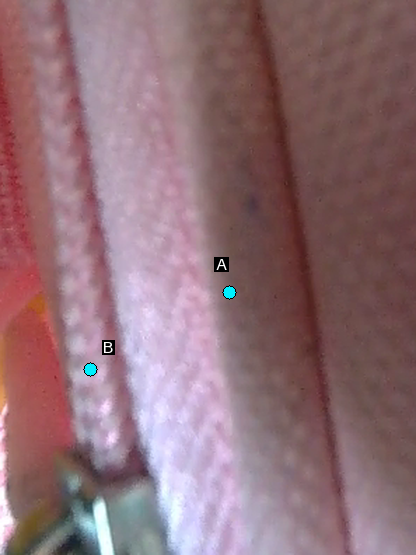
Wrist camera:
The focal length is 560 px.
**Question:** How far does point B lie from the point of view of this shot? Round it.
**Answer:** The distance between the lens and point B is 3 inches.

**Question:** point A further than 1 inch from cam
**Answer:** Yep.

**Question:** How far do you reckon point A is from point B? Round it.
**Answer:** The Euclidean distance from point A to point B measures 1 inch.

